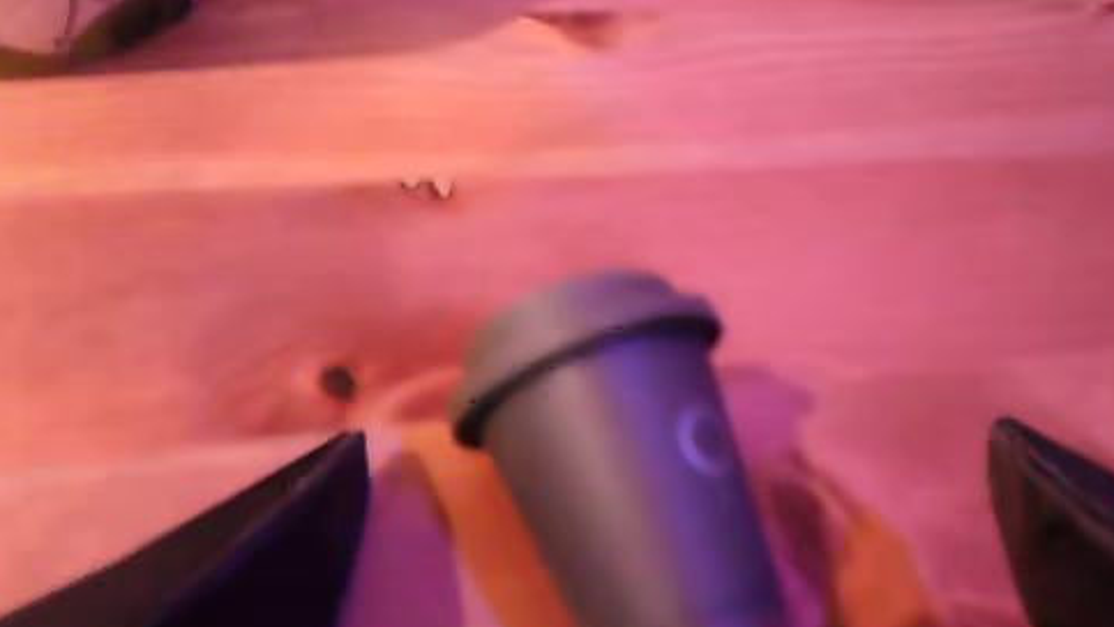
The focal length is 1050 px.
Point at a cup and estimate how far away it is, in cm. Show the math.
Location: (589, 393)
Edges: (536, 540), (728, 417)
Size in pixels = sqrt((728 - 536)**2 + (540 - 417)**2) = 228 px
Actual size ~ 2.6 cm
Depth = focal length * actual size / size in pixels = 1050 * 2.6 / 228 = 12.0 cm
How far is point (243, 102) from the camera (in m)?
0.176
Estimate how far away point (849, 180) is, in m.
0.191
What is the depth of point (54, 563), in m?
0.121
